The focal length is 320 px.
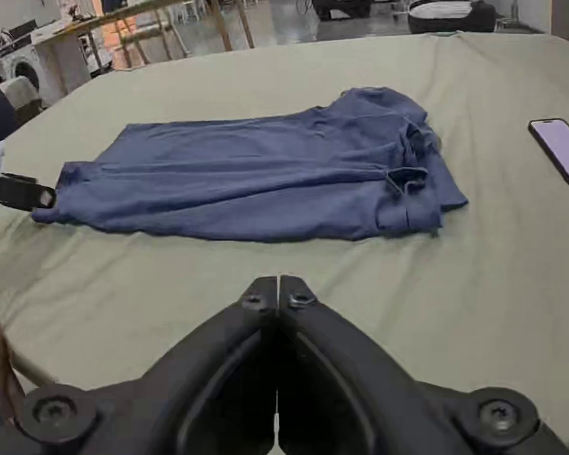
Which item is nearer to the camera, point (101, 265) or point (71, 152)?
point (101, 265)

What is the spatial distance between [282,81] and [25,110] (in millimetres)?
1990

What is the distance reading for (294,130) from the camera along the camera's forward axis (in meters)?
0.52

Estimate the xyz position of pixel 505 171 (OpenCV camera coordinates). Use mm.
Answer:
(301, -58, 370)

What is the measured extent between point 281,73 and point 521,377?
81.8 cm

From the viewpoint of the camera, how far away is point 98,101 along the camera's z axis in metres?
0.94

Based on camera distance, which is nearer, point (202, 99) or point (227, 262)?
point (227, 262)

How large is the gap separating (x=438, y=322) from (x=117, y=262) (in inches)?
14.23

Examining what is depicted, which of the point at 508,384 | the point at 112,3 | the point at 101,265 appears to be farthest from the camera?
the point at 112,3

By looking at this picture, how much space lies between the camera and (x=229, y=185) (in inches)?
17.36

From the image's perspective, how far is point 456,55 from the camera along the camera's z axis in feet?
2.30

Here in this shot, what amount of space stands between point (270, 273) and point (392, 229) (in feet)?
0.46

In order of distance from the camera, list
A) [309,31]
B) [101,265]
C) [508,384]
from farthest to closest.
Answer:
[309,31]
[101,265]
[508,384]

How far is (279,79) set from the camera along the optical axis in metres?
0.76

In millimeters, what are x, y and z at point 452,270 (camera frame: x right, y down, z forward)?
(165, 50, 297)

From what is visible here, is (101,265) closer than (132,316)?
No

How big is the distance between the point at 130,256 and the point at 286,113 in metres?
0.39

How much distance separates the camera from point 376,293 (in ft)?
0.99

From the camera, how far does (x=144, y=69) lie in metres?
1.17

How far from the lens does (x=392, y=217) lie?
350mm

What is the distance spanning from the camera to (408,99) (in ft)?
1.64

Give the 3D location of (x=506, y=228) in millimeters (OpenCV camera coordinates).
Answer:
(247, 15, 312)

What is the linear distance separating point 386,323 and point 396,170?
0.20 metres
